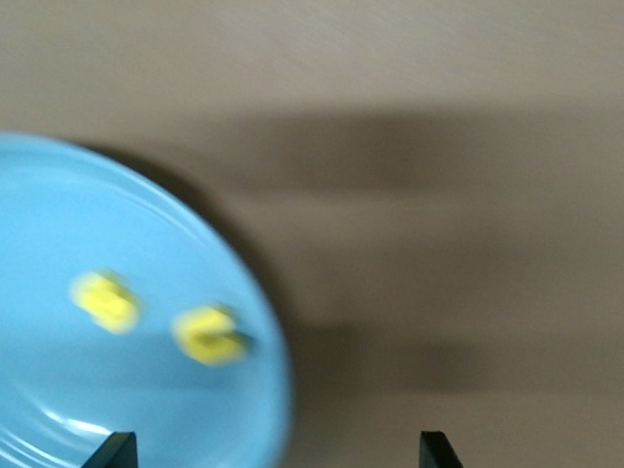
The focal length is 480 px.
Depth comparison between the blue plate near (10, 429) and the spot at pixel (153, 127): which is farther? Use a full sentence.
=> Of the blue plate near (10, 429) and the spot at pixel (153, 127), the more remote from the camera is the blue plate near (10, 429).
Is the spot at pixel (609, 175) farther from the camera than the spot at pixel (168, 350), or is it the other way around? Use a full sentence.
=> Of the spot at pixel (609, 175) and the spot at pixel (168, 350), the more distant from the viewpoint is the spot at pixel (168, 350).
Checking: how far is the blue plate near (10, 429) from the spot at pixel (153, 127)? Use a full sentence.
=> The straight-line distance between the blue plate near (10, 429) and the spot at pixel (153, 127) is 17.4 cm.
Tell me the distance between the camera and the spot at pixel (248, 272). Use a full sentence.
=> The spot at pixel (248, 272) appears at a camera distance of 20.3 cm.
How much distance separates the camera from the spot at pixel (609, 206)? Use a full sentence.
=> The camera depth at the spot at pixel (609, 206) is 17.9 cm.
